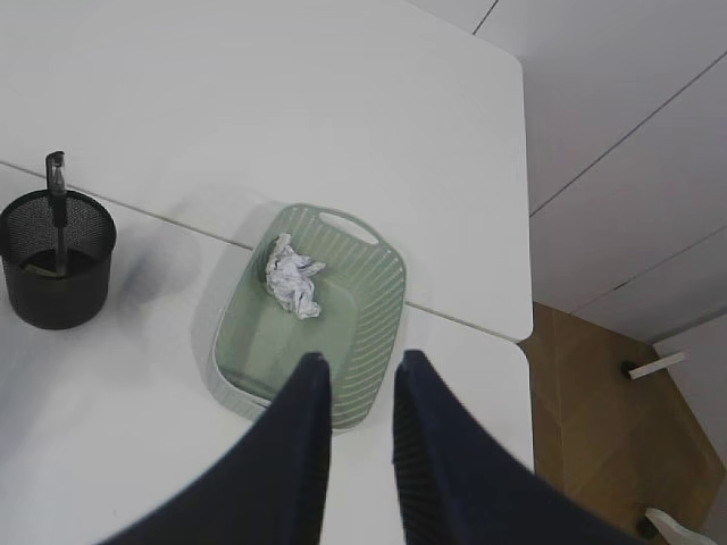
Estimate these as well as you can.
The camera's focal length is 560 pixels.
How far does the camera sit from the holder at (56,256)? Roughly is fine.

20 inches

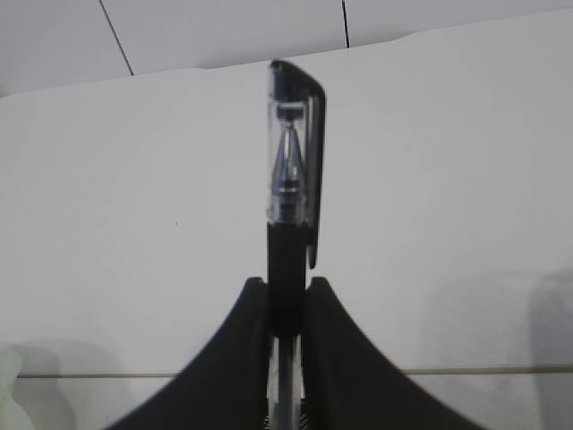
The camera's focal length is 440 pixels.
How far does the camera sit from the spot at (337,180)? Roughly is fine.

18 inches

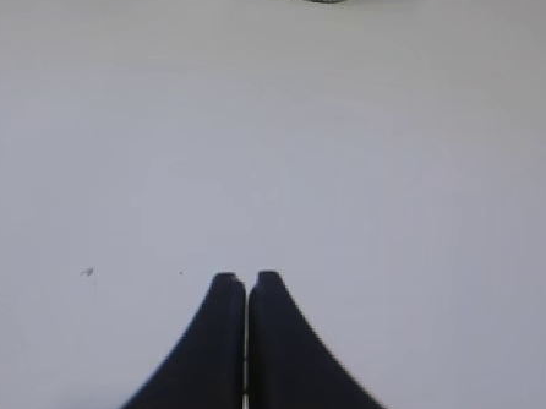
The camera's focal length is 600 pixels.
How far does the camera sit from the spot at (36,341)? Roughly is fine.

13 inches

